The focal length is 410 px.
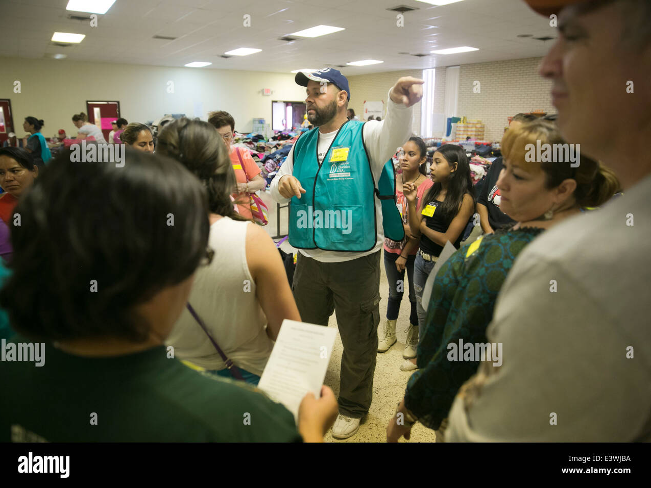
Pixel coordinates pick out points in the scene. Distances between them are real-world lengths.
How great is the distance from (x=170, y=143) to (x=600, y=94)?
1.06 metres

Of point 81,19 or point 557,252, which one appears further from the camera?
point 81,19

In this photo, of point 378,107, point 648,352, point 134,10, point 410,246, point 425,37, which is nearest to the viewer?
point 648,352

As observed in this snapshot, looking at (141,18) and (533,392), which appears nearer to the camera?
(533,392)

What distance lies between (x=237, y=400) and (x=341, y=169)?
5.41 feet

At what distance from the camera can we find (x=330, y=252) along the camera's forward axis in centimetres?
219

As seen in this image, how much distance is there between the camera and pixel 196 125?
123 centimetres

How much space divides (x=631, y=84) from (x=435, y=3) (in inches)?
257

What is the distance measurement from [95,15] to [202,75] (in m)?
8.41

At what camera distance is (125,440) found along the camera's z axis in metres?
0.54

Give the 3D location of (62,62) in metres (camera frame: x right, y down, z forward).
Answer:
(-7.99, -5.52, 12.31)

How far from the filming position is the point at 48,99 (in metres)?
12.4

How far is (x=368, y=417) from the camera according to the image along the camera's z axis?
2446 mm

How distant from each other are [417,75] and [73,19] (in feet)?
36.1

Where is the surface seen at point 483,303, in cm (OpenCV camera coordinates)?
(42, 16, 108)

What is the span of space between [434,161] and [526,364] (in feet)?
8.25

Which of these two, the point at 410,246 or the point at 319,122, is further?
the point at 410,246

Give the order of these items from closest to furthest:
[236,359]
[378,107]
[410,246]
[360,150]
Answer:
1. [236,359]
2. [360,150]
3. [410,246]
4. [378,107]

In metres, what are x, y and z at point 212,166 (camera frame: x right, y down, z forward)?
(-0.34, -0.23, 1.21)

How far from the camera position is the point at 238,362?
1.22 m

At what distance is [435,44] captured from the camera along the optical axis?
369 inches

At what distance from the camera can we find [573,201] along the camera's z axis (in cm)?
117

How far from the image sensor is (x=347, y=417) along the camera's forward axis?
235 centimetres
